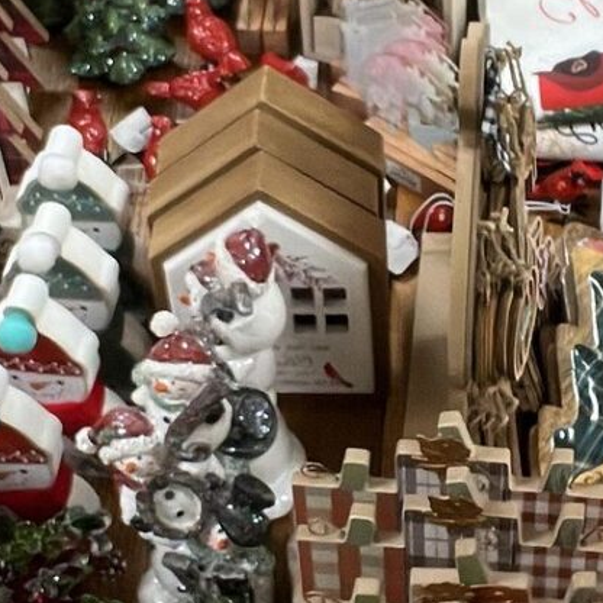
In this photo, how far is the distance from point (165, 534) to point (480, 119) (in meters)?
0.38

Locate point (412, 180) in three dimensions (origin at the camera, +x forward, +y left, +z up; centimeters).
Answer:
(154, -10, 11)

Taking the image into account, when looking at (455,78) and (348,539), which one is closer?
(348,539)

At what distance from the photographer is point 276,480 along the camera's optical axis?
4.22 ft

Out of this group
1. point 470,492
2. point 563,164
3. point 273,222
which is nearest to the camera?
point 470,492

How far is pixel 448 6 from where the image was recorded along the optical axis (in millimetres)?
1561

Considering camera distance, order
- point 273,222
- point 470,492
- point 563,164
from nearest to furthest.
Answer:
point 470,492, point 273,222, point 563,164

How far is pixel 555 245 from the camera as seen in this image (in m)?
1.40

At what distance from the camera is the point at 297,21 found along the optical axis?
1.68m

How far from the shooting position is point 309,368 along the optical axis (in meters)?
1.39

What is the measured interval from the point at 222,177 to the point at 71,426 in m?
0.23

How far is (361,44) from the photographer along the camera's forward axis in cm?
159

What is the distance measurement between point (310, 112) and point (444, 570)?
0.43m

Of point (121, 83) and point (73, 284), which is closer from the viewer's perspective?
point (73, 284)

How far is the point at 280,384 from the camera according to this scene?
1411 mm

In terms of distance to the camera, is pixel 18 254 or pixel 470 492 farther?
pixel 18 254

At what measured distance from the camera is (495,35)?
1570mm

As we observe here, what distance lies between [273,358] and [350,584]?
0.22 metres

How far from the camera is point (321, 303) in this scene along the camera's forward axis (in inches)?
52.4

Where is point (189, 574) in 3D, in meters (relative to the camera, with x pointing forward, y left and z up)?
(1.21, 0.08, -0.19)

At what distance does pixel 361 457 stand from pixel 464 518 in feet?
0.25

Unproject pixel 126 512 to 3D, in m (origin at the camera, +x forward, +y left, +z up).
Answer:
(1.21, 0.12, -0.15)

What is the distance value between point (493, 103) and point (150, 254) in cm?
30
